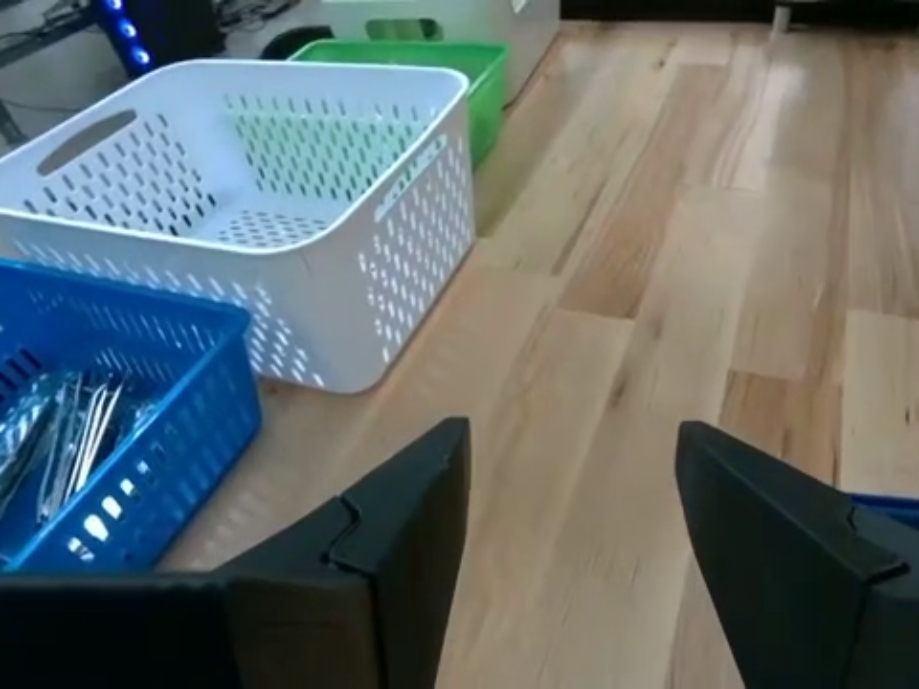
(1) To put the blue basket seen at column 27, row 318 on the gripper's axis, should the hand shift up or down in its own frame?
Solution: down
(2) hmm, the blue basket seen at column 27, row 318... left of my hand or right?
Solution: left
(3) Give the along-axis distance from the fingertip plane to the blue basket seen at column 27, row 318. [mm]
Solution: 175
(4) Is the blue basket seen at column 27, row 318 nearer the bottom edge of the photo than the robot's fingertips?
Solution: No.
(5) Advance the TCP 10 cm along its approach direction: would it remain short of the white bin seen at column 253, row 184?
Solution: Yes.
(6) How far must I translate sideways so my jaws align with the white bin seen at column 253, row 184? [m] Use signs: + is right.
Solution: -0.177
